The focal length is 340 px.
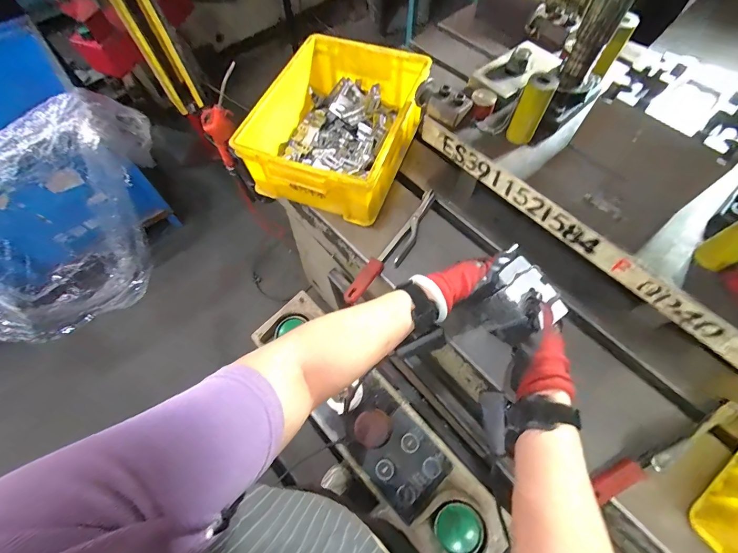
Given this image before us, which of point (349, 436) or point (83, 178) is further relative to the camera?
point (83, 178)

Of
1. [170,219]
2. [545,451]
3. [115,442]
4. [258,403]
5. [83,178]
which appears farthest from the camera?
[170,219]

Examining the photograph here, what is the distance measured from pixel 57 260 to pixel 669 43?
8.000 ft

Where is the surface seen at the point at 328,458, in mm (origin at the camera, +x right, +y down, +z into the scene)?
(-144, 652, 1215)

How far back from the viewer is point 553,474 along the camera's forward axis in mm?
309

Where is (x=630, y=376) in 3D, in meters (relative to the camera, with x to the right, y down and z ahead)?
(0.411, 0.157, 0.532)

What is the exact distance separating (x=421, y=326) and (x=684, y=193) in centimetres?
39.9

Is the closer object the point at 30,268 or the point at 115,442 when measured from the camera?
the point at 115,442

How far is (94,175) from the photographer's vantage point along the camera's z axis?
1384mm

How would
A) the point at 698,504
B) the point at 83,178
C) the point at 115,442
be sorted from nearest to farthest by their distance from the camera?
the point at 115,442
the point at 698,504
the point at 83,178

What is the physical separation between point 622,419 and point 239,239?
1785 mm

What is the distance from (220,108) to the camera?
0.705 metres

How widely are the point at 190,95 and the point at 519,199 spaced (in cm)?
69.0

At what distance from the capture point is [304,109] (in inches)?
29.16

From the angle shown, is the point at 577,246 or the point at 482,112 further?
the point at 482,112

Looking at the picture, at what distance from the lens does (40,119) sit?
1306mm

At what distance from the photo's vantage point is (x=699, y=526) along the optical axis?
428 mm

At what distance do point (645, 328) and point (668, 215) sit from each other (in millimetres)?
175

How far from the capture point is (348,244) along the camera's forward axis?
2.114 feet

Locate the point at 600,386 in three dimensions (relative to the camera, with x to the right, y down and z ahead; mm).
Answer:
(361, 172, 529)

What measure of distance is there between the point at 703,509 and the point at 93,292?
7.098ft

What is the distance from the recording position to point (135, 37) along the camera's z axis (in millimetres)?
556

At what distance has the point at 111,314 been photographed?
174.3cm
